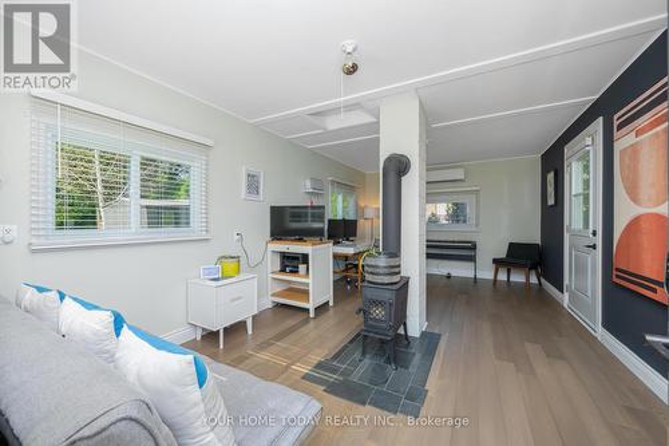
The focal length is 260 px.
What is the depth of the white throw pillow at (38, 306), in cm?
119.7
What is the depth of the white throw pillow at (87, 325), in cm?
93.9
